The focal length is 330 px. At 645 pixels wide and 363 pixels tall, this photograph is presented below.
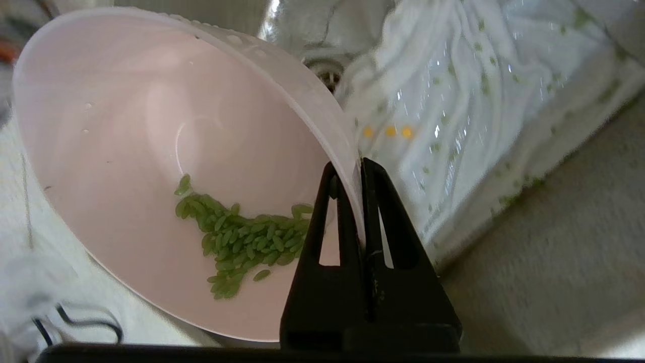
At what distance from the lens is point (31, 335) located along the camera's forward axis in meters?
0.511

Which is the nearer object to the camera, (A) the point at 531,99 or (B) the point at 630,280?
(B) the point at 630,280

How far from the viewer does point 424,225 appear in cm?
41.3

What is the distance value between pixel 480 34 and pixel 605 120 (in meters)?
0.140

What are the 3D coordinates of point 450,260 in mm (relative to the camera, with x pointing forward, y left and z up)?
(420, -164, -102)

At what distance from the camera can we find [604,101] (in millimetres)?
295

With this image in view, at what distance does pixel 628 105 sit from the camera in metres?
0.288

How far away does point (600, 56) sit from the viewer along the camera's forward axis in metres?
0.288

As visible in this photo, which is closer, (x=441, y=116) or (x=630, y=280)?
(x=630, y=280)

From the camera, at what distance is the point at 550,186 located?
1.099 feet

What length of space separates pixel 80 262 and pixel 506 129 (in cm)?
51.6

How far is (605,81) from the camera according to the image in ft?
0.955

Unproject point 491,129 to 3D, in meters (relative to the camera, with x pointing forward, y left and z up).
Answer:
(0.344, -0.178, 0.057)

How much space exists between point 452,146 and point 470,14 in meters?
0.134

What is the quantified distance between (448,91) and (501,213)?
0.501 ft

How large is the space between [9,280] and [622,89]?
2.405ft

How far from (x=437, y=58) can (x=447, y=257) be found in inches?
9.65

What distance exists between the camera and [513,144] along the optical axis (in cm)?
34.0

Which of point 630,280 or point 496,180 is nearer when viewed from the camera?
point 630,280

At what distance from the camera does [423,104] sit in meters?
0.362

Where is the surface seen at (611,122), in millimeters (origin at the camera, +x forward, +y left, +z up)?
(295, -265, 55)
